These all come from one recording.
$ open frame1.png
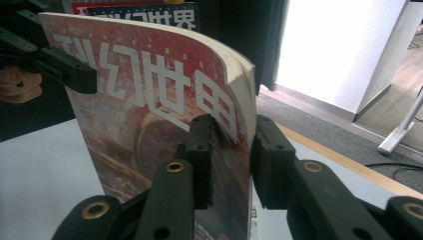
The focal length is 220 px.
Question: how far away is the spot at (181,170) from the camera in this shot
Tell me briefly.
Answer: Estimated at 6.7 cm.

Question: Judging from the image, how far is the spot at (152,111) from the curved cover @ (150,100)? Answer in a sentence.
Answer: They're about 1.0 cm apart.

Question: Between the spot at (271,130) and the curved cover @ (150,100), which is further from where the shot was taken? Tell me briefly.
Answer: The curved cover @ (150,100).

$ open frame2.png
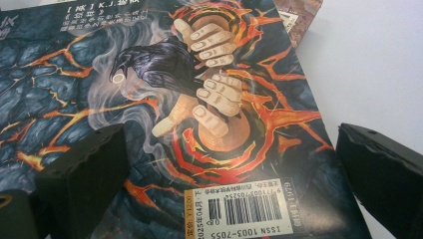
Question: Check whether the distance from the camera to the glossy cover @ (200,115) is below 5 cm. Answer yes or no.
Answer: No.

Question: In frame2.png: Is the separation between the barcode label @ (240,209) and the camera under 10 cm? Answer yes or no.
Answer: Yes.

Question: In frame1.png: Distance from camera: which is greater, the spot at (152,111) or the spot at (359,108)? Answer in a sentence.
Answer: The farther one is the spot at (359,108).

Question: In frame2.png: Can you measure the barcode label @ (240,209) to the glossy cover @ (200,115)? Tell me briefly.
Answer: 4.2 cm or so.

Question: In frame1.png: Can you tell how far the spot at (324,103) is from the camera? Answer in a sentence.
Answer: The spot at (324,103) sits about 175.7 cm away.

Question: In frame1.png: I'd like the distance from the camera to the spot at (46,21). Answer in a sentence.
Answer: The spot at (46,21) sits about 16.2 cm away.

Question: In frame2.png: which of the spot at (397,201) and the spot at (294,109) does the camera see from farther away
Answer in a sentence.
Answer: The spot at (294,109) is further.

